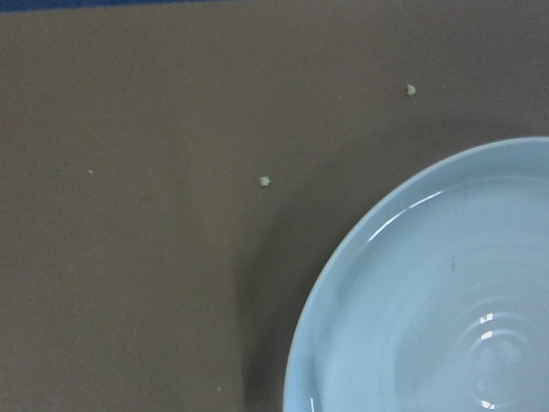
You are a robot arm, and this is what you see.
- Of point <519, 390> and point <91, 232>, which one is farther from the camera? Reply in plain English.
- point <519, 390>
- Point <303, 111> is how far from the camera? Roughly is fine. Reply in plain English.
- Looks like 6 inches.
- What's the camera's distance to point <67, 402>? Roughly is fine. Reply in plain English.
- The camera is 6 inches from point <67, 402>.
- what is distance of point <101, 51> to the camera
Roughly is fine. Reply in plain English.
- Its depth is about 6 inches.
- Let me check the distance from point <101, 51> to point <519, 390>. Roughly is fine. Reply in plain English.
- About 8 inches.
- Estimate, in the real 3D scene, the distance from point <91, 232> to point <382, 84>. Roughly is fine. Reply in plain English.
- Just about 5 inches.
